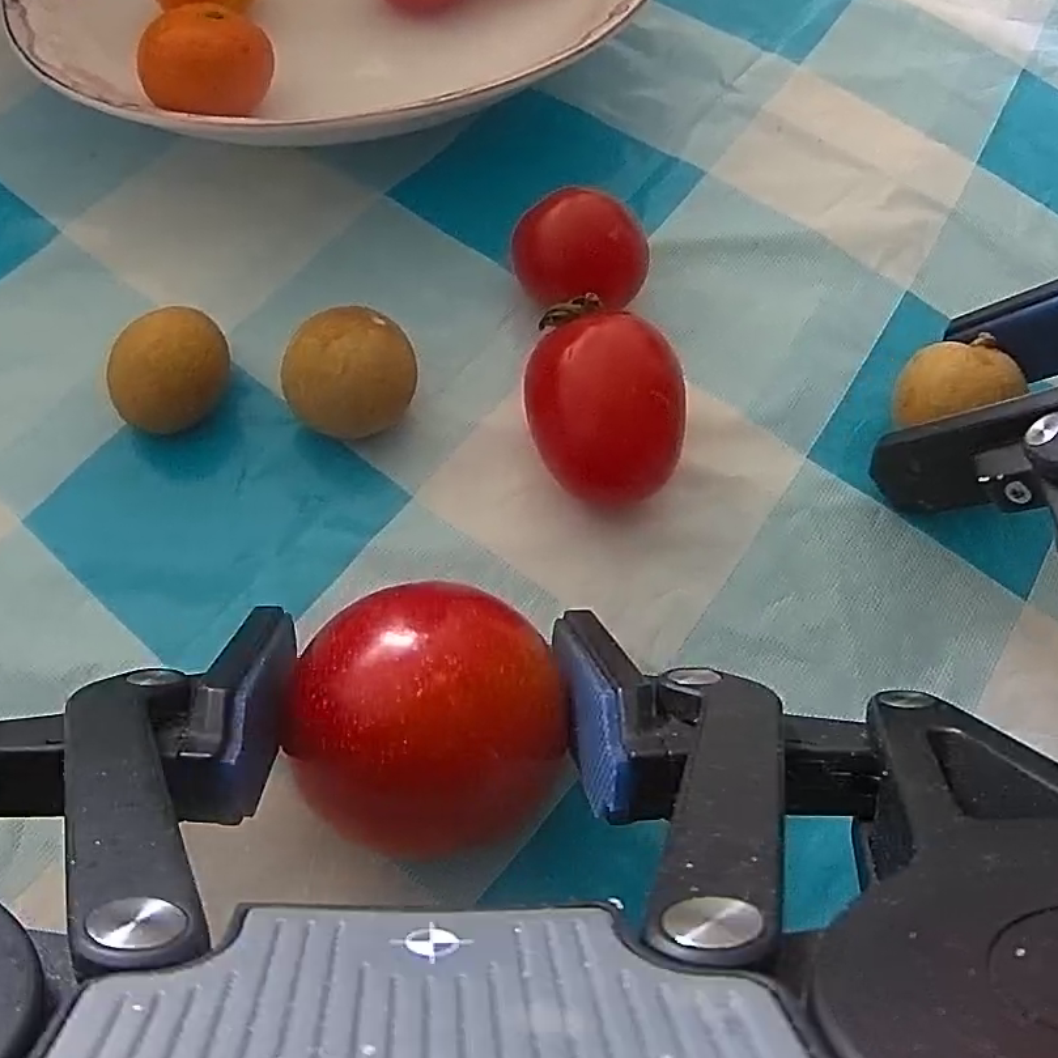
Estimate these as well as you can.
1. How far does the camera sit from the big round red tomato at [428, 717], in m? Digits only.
0.119
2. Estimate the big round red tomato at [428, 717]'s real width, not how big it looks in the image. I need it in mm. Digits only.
38
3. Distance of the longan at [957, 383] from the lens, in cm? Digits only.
16.8
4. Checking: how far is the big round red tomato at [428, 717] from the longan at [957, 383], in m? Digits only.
0.121
